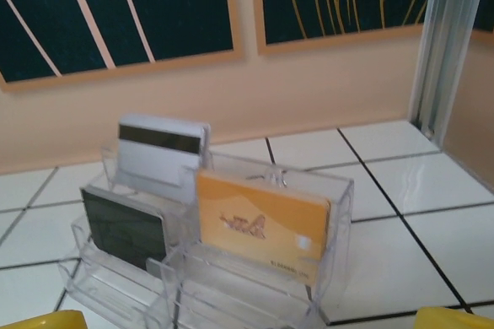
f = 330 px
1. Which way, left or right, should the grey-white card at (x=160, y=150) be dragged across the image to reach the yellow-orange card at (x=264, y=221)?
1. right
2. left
1
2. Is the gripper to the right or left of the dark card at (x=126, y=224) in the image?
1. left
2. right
2
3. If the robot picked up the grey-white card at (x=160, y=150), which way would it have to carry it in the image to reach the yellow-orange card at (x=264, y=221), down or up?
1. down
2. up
1
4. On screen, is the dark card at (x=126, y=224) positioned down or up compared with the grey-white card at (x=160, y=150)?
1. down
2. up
1
